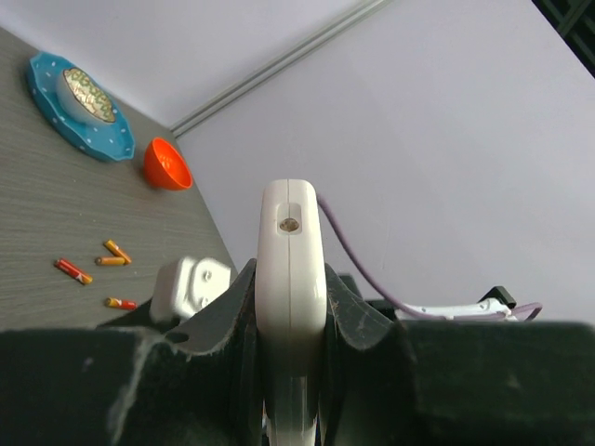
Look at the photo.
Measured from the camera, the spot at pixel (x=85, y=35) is sixty-five centimetres away.
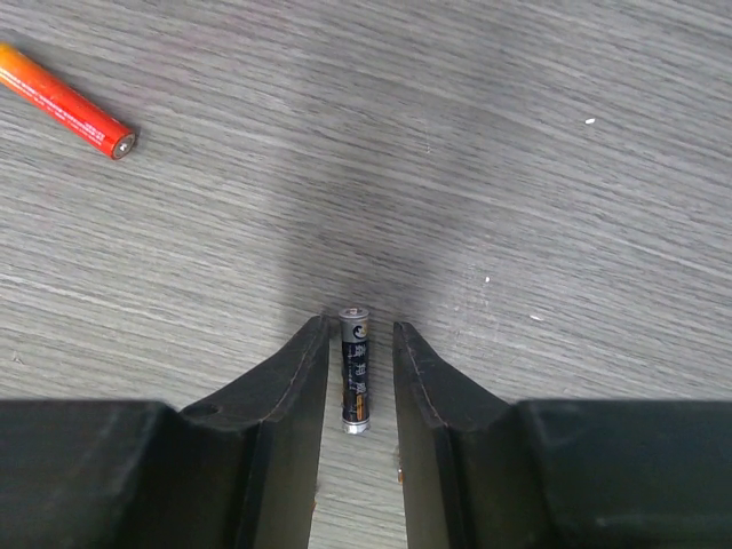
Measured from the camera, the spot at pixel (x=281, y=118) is fourteen centimetres away.
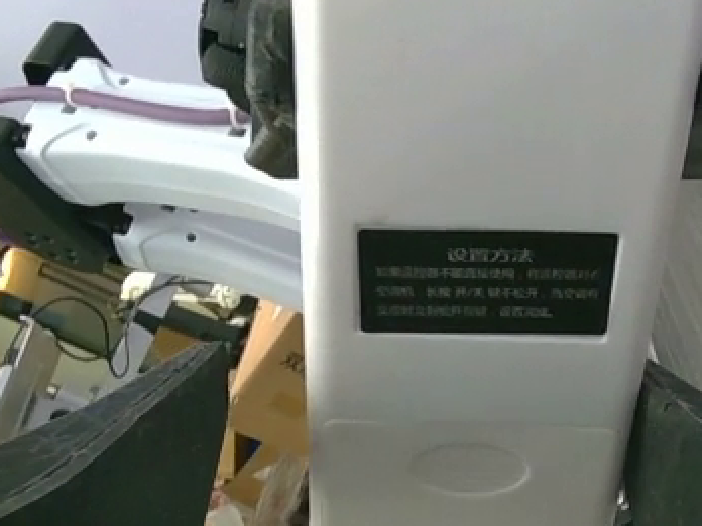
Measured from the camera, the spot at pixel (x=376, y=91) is ten centimetres away.
